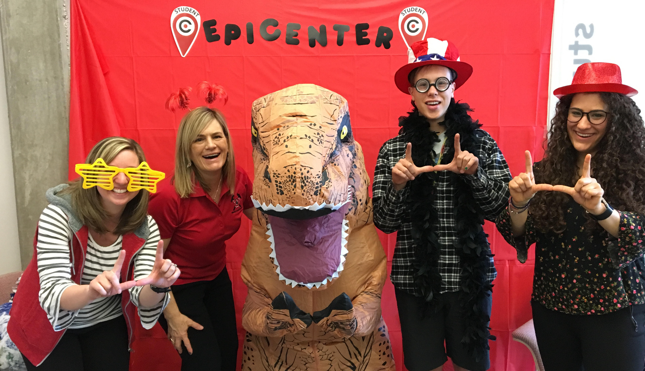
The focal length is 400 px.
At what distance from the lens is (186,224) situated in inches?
75.0

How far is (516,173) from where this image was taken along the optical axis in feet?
8.78

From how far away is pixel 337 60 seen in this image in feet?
8.53

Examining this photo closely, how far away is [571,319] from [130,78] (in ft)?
9.01

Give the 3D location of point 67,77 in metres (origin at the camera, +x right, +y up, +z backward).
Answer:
(-1.69, 0.72, -2.67)

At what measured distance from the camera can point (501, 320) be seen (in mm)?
2744

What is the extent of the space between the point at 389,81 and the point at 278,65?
0.73 m

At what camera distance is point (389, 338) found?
1896mm

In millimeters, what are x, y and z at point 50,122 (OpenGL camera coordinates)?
(-1803, 417, -2678)

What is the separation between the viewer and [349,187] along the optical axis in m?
1.64

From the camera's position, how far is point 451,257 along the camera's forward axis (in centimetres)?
174

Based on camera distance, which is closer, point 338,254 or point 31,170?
point 338,254

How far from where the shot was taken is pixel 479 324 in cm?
169

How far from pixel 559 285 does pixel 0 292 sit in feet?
9.44

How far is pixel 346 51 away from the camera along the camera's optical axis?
8.51ft

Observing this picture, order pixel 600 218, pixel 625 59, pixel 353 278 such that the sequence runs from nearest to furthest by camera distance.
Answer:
pixel 600 218 → pixel 353 278 → pixel 625 59

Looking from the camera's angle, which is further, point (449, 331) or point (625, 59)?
point (625, 59)

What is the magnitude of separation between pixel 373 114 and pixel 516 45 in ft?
3.26

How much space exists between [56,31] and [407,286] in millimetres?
2682

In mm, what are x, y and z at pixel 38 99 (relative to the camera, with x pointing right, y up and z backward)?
(-1871, 564, -2658)

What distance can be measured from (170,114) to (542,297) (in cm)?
234

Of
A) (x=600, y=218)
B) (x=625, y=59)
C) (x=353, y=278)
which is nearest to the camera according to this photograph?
(x=600, y=218)
